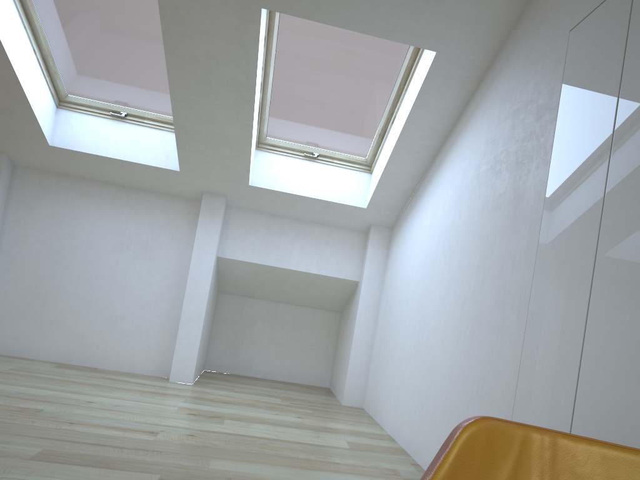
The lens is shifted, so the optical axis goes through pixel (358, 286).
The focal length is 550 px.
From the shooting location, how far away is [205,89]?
12.5 ft

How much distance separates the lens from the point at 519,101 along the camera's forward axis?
289cm

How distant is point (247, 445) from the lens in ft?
10.5

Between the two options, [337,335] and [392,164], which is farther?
[337,335]

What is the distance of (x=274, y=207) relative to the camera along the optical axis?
5.14 m

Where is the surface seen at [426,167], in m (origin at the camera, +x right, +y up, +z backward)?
(0.54, 0.94, -4.37)

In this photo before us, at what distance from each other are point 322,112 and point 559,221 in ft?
8.93

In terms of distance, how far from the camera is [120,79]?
4.33m

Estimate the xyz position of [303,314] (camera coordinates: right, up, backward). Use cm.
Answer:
(-61, -32, -611)

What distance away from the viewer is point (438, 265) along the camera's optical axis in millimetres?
3725

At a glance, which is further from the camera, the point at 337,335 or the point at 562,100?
the point at 337,335

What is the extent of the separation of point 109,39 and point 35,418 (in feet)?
8.75

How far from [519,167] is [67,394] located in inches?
126

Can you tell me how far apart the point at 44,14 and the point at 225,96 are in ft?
4.49

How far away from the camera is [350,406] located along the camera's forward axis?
515cm

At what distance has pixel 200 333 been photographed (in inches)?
195

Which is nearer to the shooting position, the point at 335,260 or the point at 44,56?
the point at 44,56

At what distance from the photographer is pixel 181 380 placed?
16.1 ft

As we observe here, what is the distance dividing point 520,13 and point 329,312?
12.4 ft

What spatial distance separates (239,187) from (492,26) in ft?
8.48

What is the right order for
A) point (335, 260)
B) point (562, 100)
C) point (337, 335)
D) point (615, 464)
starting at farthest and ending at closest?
point (337, 335) → point (335, 260) → point (562, 100) → point (615, 464)

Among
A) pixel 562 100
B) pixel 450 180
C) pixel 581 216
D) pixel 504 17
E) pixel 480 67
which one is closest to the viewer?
pixel 581 216

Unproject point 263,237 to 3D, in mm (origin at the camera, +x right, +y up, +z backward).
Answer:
(-895, 460, -5228)
